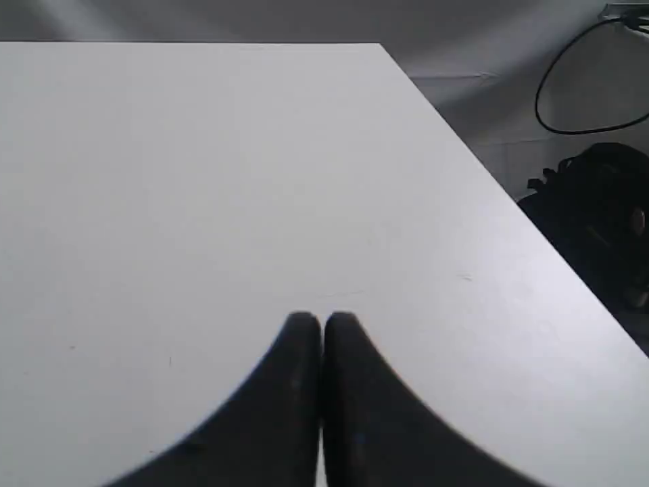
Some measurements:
Is pixel [109, 172] less than 0.7 meters out from the lens? Return JSON. -> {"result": true}
How far is pixel [499, 421] from me, looking through this camera? Give it in meters. Return JSON. -> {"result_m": 0.324}
Is pixel [24, 105] farther from the camera than pixel [44, 205], or is it the other way around? Return JSON. -> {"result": "pixel [24, 105]"}
distance from camera to pixel [278, 218]? Give it in meters. Return JSON. -> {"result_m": 0.437}
Looking at this photo, what's the depth of pixel [468, 256]? Give it in meters. Return JSON. -> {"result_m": 0.437}
How far from pixel [44, 205] is pixel [499, 421]? Give it in meters. Return JSON. -> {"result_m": 0.315}
Depth of pixel [278, 253] from the viewer? Give it in meters. Return JSON. -> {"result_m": 0.405}
What's the straight distance from pixel [278, 218] over to pixel [109, 172]? Give it in meters. Return JSON. -> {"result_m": 0.132}
